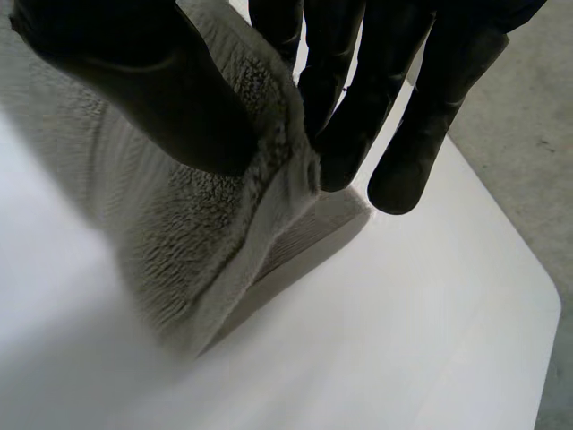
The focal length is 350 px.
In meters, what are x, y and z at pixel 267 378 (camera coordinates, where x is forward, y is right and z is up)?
(0.236, -0.011, -0.112)

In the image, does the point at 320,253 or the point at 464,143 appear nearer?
the point at 320,253

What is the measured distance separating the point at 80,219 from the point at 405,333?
11.23 inches

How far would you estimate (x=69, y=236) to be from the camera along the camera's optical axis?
209 mm

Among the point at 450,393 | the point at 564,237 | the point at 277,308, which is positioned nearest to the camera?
the point at 277,308

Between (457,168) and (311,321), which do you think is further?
(457,168)

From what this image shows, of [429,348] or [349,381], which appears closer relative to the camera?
[349,381]

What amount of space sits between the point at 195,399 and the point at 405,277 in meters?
0.241

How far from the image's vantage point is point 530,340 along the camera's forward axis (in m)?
0.460

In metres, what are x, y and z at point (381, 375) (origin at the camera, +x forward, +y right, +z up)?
(0.290, 0.081, -0.136)

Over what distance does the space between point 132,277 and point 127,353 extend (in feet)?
0.142

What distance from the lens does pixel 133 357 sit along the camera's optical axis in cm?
20.0

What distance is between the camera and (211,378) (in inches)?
8.52

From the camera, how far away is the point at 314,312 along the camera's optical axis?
11.09 inches

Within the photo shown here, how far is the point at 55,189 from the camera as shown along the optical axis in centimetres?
21.5

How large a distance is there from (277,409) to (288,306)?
0.071 meters

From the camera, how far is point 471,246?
477 millimetres

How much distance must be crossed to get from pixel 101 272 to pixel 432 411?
29.2 centimetres

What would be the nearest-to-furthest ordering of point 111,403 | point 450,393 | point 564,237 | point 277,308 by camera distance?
1. point 111,403
2. point 277,308
3. point 450,393
4. point 564,237

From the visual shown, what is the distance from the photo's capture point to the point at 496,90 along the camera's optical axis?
0.560 meters

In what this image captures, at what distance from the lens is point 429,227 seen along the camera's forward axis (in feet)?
1.425

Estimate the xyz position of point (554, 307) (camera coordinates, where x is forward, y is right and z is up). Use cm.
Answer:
(55.0, 42.7, -15.1)

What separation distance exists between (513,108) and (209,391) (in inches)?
23.57
